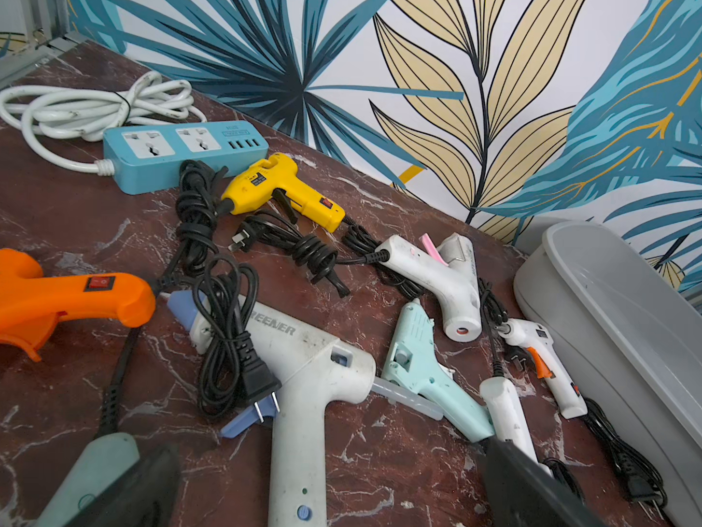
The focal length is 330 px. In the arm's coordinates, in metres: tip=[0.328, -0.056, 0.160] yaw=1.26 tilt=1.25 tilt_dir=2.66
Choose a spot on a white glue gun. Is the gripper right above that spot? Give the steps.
White glue gun: at (527, 335)
Where the gripper would land: (217, 523)
Gap right in the picture ~ 0.312 m
Gap up in the picture ~ 0.182 m
Picture right, in the arm's axes = (cos(yaw), sin(yaw)) = (cos(1.26), sin(1.26)) = (0.306, 0.952)
Picture up, in the arm's axes = (-sin(yaw), cos(yaw)) = (-0.952, 0.306)
Move = gap right * picture right + gap up * picture up = 0.312 * (0.306, 0.952) + 0.182 * (-0.952, 0.306) = (-0.078, 0.353) m
New position = tip + move = (0.328, -0.056) + (-0.078, 0.353) = (0.250, 0.297) m
Length of the move = sqrt((-0.078)**2 + 0.353**2) = 0.362 m
Lined up (within 0.02 m)? 0.362 >= 0.02, so no
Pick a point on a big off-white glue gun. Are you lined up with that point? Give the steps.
Big off-white glue gun: at (324, 371)
Where the gripper would land: (217, 523)
Gap right in the picture ~ 0.049 m
Gap up in the picture ~ 0.083 m
Picture right, in the arm's axes = (cos(yaw), sin(yaw)) = (cos(1.26), sin(1.26)) = (0.306, 0.952)
Picture up, in the arm's axes = (-sin(yaw), cos(yaw)) = (-0.952, 0.306)
Move = gap right * picture right + gap up * picture up = 0.049 * (0.306, 0.952) + 0.083 * (-0.952, 0.306) = (-0.064, 0.072) m
New position = tip + move = (0.328, -0.056) + (-0.064, 0.072) = (0.264, 0.016) m
Length of the move = sqrt((-0.064)**2 + 0.072**2) = 0.096 m
Lined up (within 0.02 m)? 0.096 >= 0.02, so no
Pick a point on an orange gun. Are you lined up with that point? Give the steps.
Orange gun: at (9, 306)
Where the gripper would land: (217, 523)
Gap right in the picture ~ -0.143 m
Gap up in the picture ~ 0.082 m
Picture right, in the arm's axes = (cos(yaw), sin(yaw)) = (cos(1.26), sin(1.26)) = (0.306, 0.952)
Picture up, in the arm's axes = (-sin(yaw), cos(yaw)) = (-0.952, 0.306)
Move = gap right * picture right + gap up * picture up = -0.143 * (0.306, 0.952) + 0.082 * (-0.952, 0.306) = (-0.122, -0.111) m
New position = tip + move = (0.328, -0.056) + (-0.122, -0.111) = (0.206, -0.167) m
Length of the move = sqrt((-0.122)**2 + (-0.111)**2) = 0.165 m
Lined up (within 0.02 m)? 0.165 >= 0.02, so no
